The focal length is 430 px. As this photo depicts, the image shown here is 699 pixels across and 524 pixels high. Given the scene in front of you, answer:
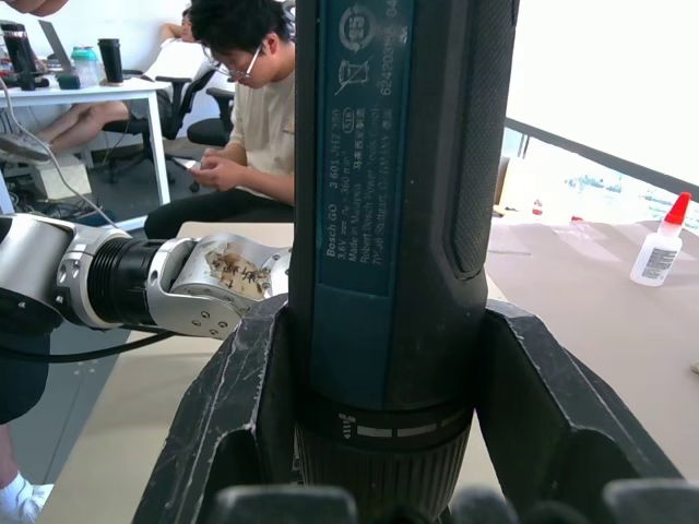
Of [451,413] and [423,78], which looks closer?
[423,78]

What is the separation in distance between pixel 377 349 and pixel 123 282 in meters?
0.24

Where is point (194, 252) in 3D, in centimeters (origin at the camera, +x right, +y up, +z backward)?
(-9.7, 0.1, -26.3)

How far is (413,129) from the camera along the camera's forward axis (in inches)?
2.47

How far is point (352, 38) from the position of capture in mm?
62

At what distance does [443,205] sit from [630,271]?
633mm

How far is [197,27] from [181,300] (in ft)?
3.38

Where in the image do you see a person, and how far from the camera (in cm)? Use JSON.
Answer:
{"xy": [250, 108], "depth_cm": 123.5}

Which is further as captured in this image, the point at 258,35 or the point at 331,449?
the point at 258,35

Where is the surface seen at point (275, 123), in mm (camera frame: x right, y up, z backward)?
(-211, 354, -1178)

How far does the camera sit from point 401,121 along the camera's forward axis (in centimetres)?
6.3

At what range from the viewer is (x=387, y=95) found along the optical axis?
0.06 meters

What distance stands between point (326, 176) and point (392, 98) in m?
0.01

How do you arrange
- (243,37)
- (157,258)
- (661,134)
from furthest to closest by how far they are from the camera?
(243,37) > (661,134) > (157,258)

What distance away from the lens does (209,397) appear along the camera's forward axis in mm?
62

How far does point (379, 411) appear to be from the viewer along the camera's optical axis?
0.08 m

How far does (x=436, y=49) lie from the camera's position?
6.0cm

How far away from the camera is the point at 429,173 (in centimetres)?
6.4
